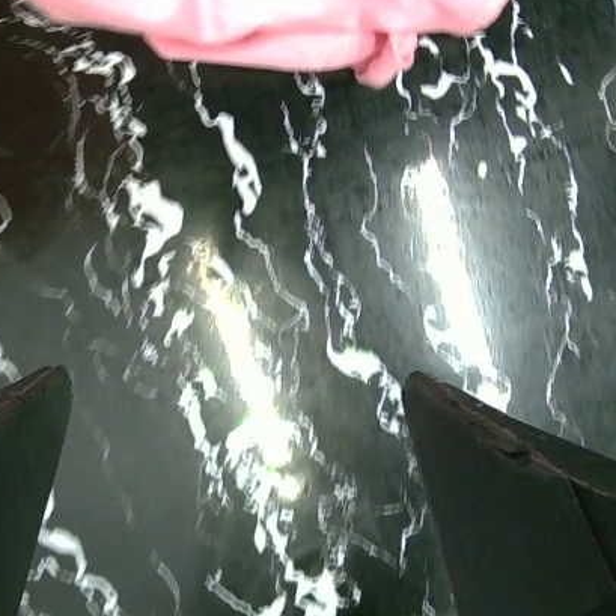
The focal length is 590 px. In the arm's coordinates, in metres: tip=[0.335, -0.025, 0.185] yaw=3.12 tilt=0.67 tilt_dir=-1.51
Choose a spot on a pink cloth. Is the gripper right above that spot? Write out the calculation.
Pink cloth: pixel (291, 6)
Going straight down, the gripper lands at: (262, 279)
Error right in the picture: about 0.012 m
Error up in the picture: about 0.123 m
Picture right, in the arm's axes = (cos(yaw), sin(yaw)) = (cos(3.12), sin(3.12)) = (-1.000, 0.022)
Picture up, in the arm's axes = (-sin(yaw), cos(yaw)) = (-0.022, -1.000)
Move = error right * picture right + error up * picture up = 0.012 * (-1.000, 0.022) + 0.123 * (-0.022, -1.000) = (-0.015, -0.123) m
New position = tip + move = (0.335, -0.025) + (-0.015, -0.123) = (0.320, -0.148) m
Distance to move = sqrt((-0.015)^2 + (-0.123)^2) = 0.124 m
Lined up (within 0.02 m)? 0.124 >= 0.02, so no
